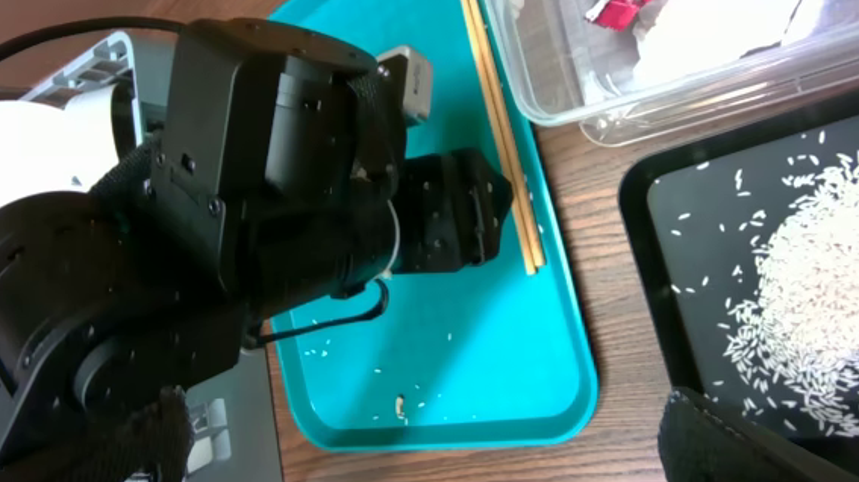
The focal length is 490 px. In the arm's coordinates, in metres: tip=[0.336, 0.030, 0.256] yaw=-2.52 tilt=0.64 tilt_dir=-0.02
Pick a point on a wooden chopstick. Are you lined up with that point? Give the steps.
Wooden chopstick: at (482, 52)
Where the gripper would land if lowered straight down: (633, 266)
Offset right in the picture ~ -0.108 m
Offset up in the picture ~ 0.152 m
Picture right, in the arm's axes = (cos(yaw), sin(yaw)) = (cos(-2.52), sin(-2.52)) = (-0.813, -0.582)
Picture up, in the arm's axes = (-sin(yaw), cos(yaw)) = (0.582, -0.813)
Move = offset right * picture right + offset up * picture up = -0.108 * (-0.813, -0.582) + 0.152 * (0.582, -0.813) = (0.176, -0.061) m
Goal = tip + move = (0.336, 0.030) + (0.176, -0.061) = (0.512, -0.031) m
Length of the move = sqrt(0.176**2 + (-0.061)**2) = 0.186 m
Lined up (within 0.02 m)? 0.186 >= 0.02, so no
